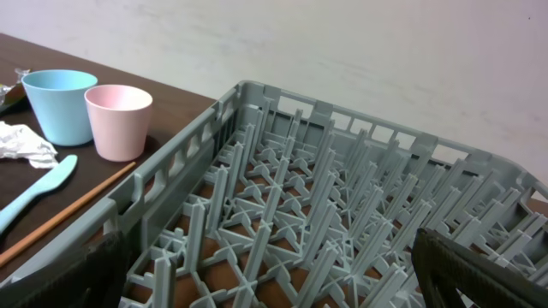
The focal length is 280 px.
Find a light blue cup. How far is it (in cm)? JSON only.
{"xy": [56, 110], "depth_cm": 33.0}
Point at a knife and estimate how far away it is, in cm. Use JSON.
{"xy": [52, 180], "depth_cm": 30.6}
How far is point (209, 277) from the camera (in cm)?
25.8
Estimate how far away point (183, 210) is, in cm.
31.7
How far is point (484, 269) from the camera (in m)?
0.066
